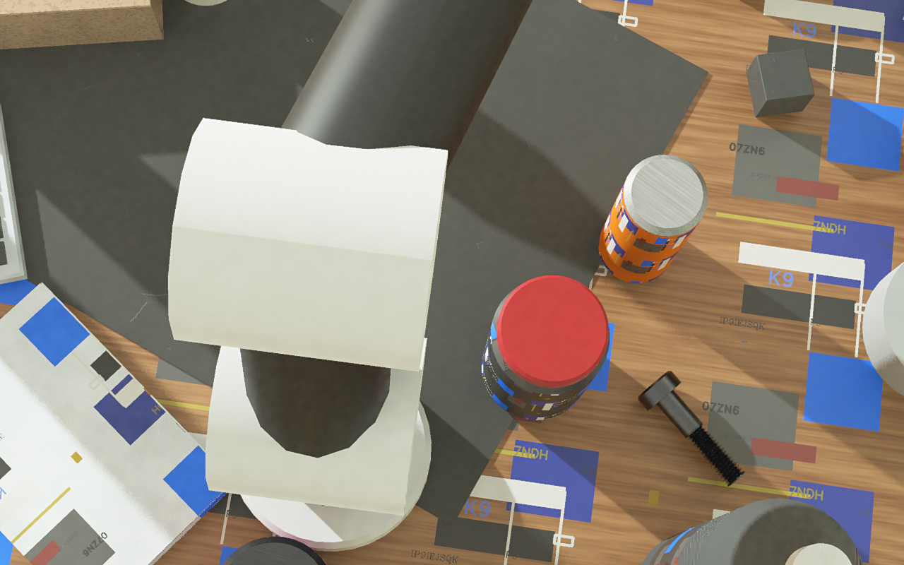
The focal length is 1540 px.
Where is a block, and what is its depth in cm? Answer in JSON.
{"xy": [780, 82], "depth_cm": 108.2}
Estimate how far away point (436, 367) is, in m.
1.06
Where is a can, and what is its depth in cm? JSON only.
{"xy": [652, 218], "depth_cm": 95.1}
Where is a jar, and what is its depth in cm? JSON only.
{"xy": [544, 347], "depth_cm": 93.1}
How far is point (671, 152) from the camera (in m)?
1.10
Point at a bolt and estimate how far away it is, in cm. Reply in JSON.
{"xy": [688, 424], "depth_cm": 103.6}
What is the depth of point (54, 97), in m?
1.10
